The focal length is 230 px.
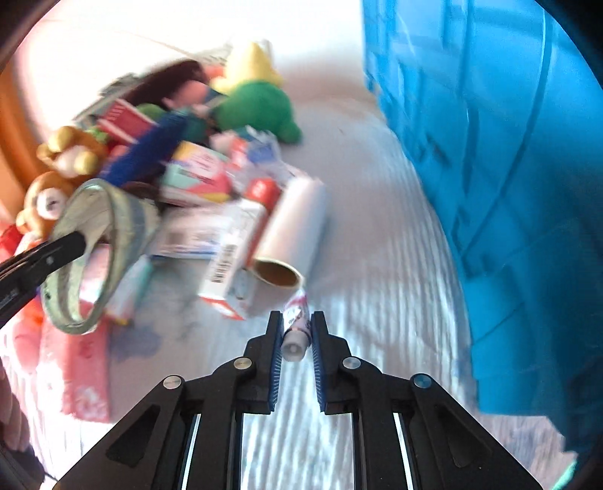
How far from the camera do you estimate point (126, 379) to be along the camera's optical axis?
0.158 m

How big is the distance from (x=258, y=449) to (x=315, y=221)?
0.197m

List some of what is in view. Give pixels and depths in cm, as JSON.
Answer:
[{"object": "cardboard-core roll", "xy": [294, 226], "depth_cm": 19.5}]

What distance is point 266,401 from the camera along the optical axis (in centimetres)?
6.3

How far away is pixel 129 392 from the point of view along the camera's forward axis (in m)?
0.150

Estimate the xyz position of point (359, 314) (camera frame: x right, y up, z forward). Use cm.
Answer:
(5.3, -4.9, 18.9)

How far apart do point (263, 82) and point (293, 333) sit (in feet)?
1.127

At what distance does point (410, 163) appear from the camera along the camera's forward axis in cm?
31.8

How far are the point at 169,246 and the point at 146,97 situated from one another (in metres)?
0.261

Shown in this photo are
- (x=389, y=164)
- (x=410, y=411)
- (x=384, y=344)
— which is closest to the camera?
(x=410, y=411)

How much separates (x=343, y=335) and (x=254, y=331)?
0.242 feet

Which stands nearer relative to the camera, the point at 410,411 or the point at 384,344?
the point at 410,411

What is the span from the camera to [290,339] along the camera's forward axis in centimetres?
11.2

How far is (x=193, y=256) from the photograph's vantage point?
0.219 m

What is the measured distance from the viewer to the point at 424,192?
275 mm

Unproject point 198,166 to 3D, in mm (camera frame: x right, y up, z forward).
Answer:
(-108, 100, 225)

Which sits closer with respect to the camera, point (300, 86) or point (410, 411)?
point (410, 411)

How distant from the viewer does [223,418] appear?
2.00 inches
